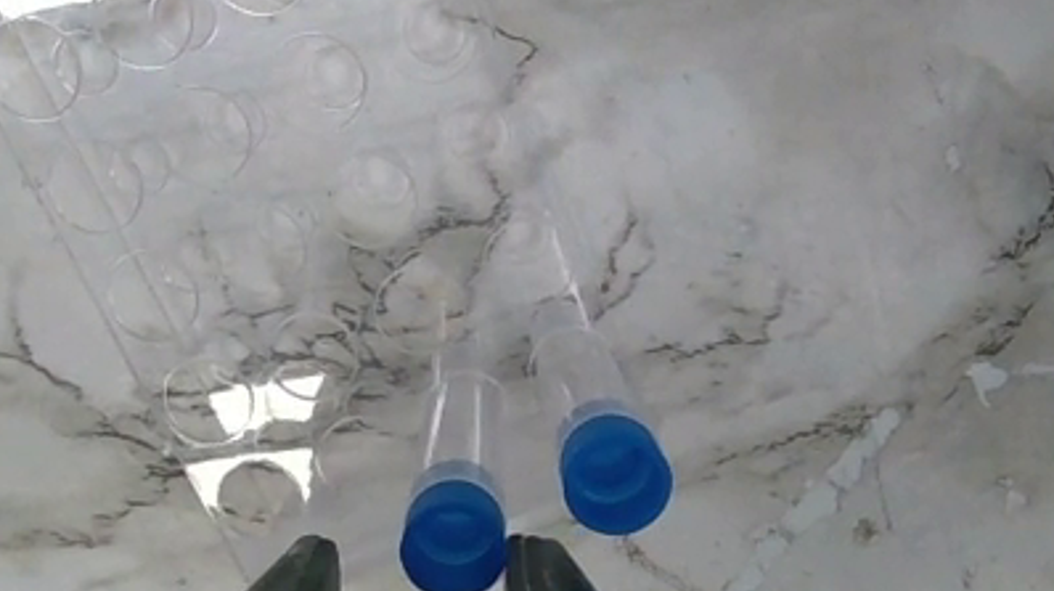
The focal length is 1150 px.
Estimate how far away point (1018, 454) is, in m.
0.228
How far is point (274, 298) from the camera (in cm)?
21.5
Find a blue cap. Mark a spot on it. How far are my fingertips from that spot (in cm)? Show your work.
Where the fingertips would meet: pixel (428, 562), depth ≈ 14.9 cm
Blue cap: pixel (618, 481), depth ≈ 13.5 cm
Ahead = object depth − fingertip depth = 13.5 − 14.9 = -1.4 cm
Right of the fingertips ≈ 2.3 cm
Down from the fingertips ≈ -1.1 cm
Straight-line distance = √(ahead² + right² + down²) = √((-1.4)² + 2.3² + (-1.1)²) = 2.9 cm
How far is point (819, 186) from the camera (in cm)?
21.0
